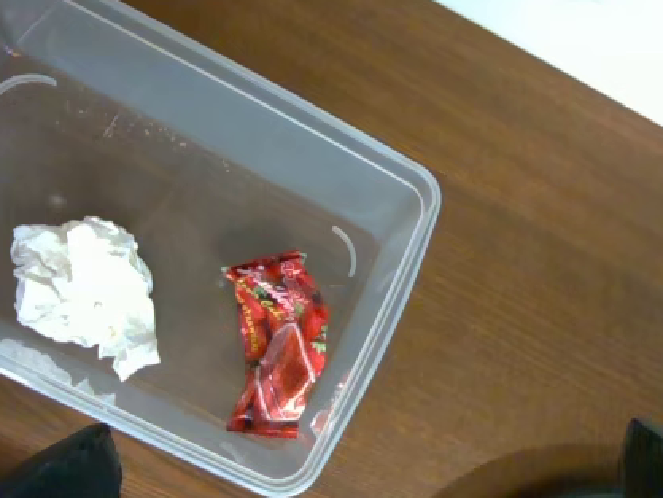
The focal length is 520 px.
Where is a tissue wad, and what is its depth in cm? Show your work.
Position in the image: (83, 303)
Opposite edges: (16, 307), (149, 294)
Apparent size = sqrt((149 - 16)^2 + (307 - 294)^2) = 134 px
Actual size: about 8.1 cm
Depth = focal length * actual size / apparent size = 520 * 8.1 / 134 = 31.4 cm
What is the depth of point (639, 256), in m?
0.423
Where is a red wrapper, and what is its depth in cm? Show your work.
Position in the image: (282, 307)
Opposite edges: (275, 257), (279, 436)
Apparent size = sqrt((279 - 275)^2 + (436 - 257)^2) = 179 px
Actual size: about 10.9 cm
Depth = focal length * actual size / apparent size = 520 * 10.9 / 179 = 31.7 cm
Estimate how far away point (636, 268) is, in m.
0.420
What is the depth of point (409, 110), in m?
0.413
